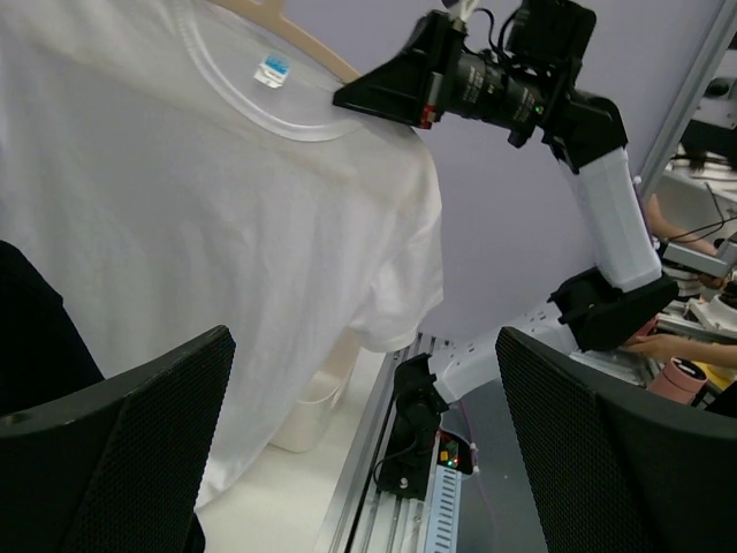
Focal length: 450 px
How far is it from point <143, 202> over to the small blue label near <272, 70>? Report lengths in m.
Answer: Between point <143, 202> and the small blue label near <272, 70>, the distance is 0.183 metres.
